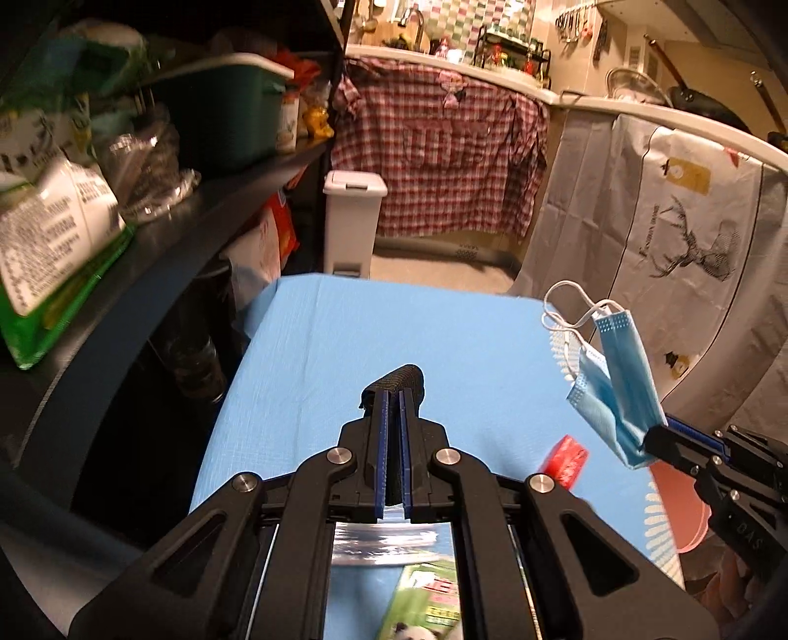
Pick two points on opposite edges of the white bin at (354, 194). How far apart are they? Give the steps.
True span ≈ 16.3 cm
Edges: (325, 219), (376, 226)
Apparent span = √((376 − 325)² + (226 − 219)²) = 51 px
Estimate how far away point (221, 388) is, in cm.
39.1
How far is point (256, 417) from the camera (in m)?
0.243
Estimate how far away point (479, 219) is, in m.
1.125
